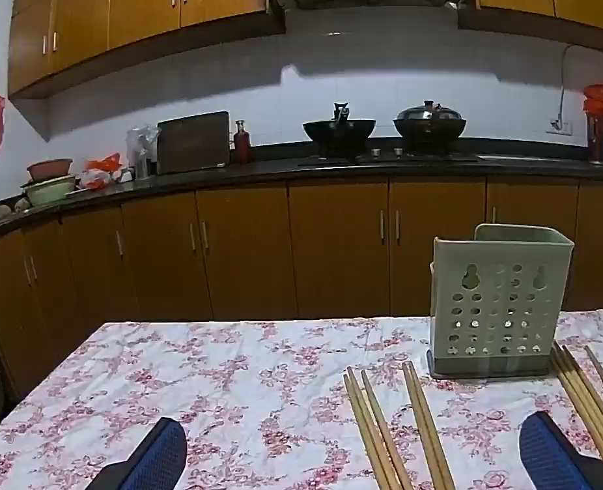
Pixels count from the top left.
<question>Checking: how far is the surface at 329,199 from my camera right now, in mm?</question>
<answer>1515 mm.</answer>
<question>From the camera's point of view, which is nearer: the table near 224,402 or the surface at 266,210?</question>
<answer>The table near 224,402.</answer>
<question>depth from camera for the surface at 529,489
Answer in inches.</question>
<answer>8.3 in.</answer>
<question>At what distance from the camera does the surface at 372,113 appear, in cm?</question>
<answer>194.6 cm.</answer>
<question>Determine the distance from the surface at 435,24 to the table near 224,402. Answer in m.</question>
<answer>2.075 m.</answer>
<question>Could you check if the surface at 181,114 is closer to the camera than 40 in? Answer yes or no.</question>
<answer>No.</answer>
